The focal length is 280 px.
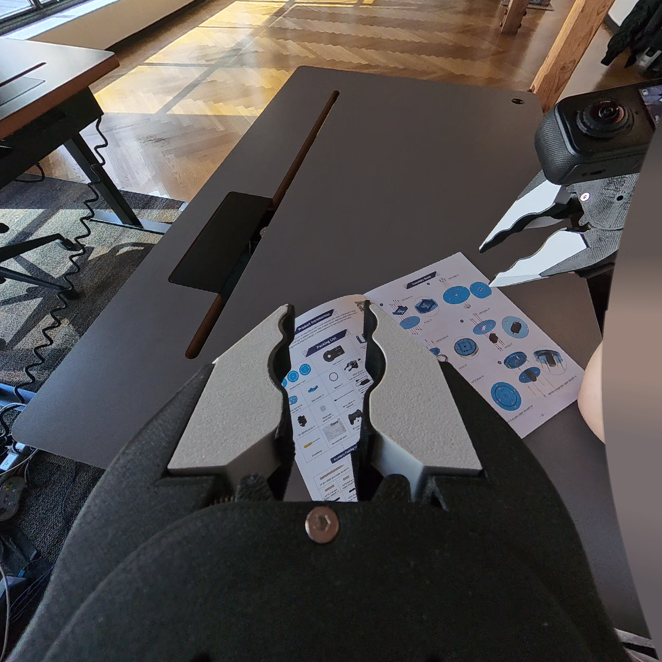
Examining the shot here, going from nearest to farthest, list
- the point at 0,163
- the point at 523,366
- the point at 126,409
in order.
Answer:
1. the point at 126,409
2. the point at 523,366
3. the point at 0,163

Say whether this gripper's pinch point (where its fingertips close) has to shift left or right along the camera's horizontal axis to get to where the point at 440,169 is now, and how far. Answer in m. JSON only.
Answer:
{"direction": "right", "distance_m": 0.252}

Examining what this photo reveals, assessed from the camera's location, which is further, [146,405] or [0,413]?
[0,413]

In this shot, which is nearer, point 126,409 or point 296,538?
point 296,538

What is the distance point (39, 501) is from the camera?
3.134 ft

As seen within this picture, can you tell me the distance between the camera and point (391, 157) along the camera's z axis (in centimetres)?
66.0

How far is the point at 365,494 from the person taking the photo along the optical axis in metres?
0.309

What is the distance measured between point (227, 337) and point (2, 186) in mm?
1004

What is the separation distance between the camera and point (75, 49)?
39.26 inches

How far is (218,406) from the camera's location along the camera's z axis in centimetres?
7.9

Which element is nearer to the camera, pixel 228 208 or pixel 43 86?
pixel 228 208

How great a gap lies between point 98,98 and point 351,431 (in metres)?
3.627

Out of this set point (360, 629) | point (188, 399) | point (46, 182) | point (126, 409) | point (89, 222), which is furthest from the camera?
point (46, 182)

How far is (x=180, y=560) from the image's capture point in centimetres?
4.6

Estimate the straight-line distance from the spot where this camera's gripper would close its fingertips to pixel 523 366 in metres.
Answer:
0.377

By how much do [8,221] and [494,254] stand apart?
253.4 centimetres

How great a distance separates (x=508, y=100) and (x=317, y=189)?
709 millimetres

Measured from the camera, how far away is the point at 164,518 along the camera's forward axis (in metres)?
0.055

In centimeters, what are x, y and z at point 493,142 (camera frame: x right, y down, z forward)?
(41.1, -47.5, 70.2)

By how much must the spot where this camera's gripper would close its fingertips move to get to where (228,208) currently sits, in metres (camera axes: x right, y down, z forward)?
(-0.207, -0.234, 0.407)

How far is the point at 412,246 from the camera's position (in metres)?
0.515

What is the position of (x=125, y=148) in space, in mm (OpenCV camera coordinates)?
(-1517, -1349, 2048)

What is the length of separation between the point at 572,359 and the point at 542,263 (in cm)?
24.8

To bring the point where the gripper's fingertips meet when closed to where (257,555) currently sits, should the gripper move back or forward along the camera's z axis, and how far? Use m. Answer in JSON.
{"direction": "back", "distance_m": 0.106}

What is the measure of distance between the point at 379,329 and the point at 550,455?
1.223ft

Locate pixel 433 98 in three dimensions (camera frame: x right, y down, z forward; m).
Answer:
(0.301, -0.685, 0.818)

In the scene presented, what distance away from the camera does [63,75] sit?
2.931ft
